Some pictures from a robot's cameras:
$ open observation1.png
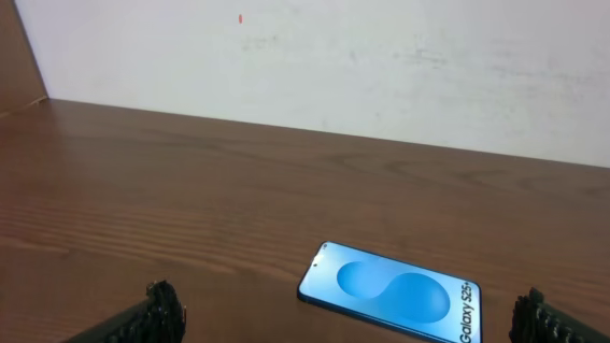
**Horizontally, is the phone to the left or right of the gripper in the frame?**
Right

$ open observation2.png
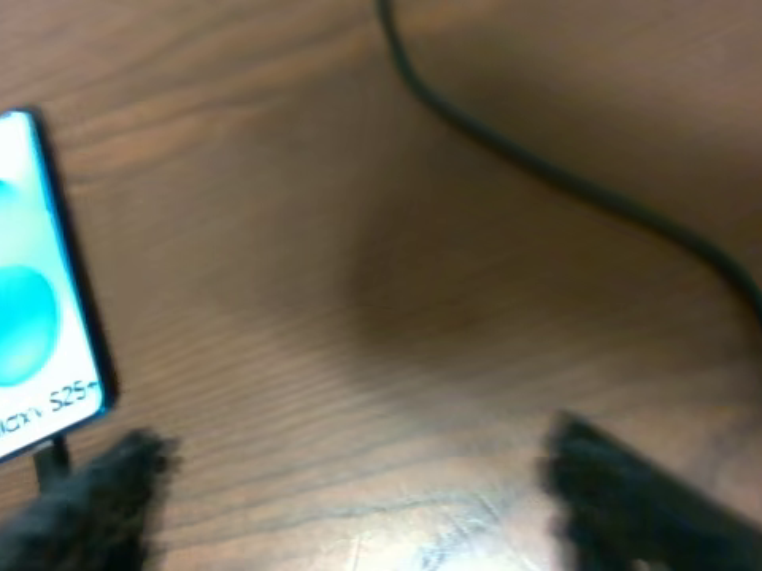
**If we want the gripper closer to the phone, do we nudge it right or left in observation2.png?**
Left

